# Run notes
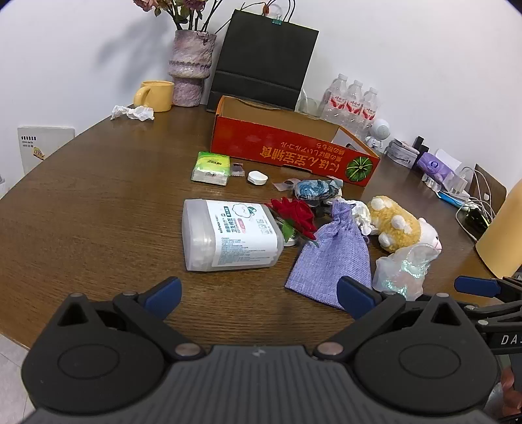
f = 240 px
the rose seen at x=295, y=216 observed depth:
241mm
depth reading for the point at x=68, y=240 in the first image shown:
190mm
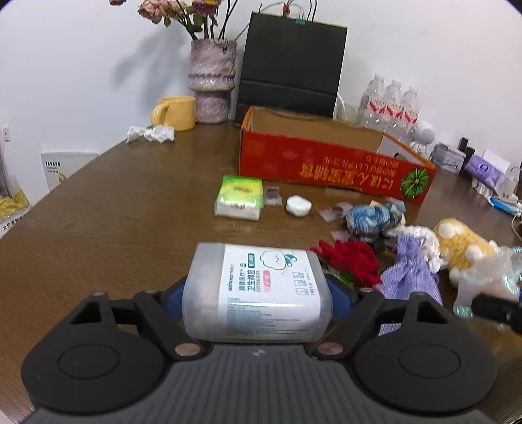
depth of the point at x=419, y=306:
79mm
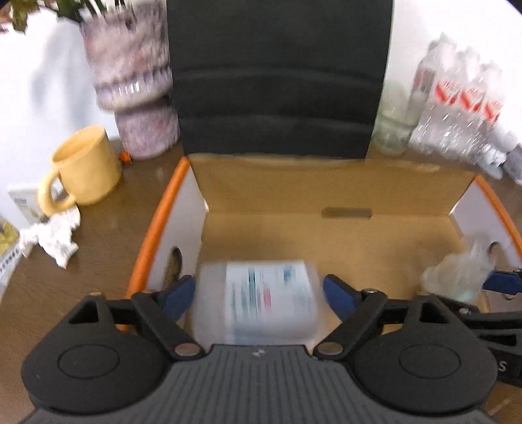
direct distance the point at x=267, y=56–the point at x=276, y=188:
152mm
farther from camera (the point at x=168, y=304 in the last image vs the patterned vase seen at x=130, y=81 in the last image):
the patterned vase seen at x=130, y=81 in the last image
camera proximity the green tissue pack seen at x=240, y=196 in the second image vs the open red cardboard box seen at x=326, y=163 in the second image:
the green tissue pack
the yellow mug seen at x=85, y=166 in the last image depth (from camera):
249mm
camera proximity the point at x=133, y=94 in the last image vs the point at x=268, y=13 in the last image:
the point at x=268, y=13 in the last image
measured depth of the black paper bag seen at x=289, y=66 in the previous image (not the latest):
524mm
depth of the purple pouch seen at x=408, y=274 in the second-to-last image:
179mm
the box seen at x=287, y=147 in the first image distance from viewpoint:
410mm
